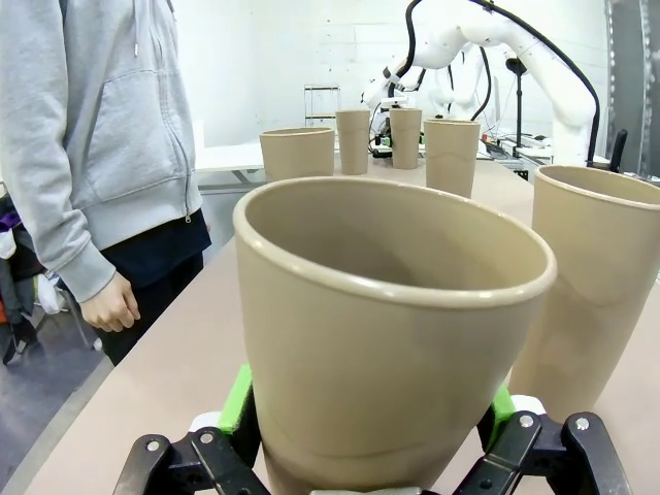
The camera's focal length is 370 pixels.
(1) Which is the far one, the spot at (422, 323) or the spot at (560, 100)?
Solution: the spot at (560, 100)
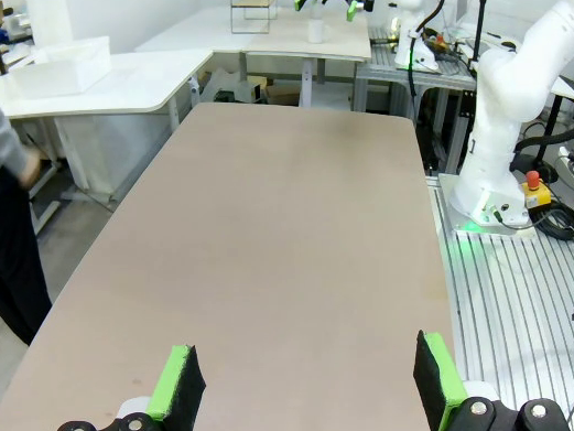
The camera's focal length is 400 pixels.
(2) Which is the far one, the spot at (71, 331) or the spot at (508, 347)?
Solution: the spot at (508, 347)
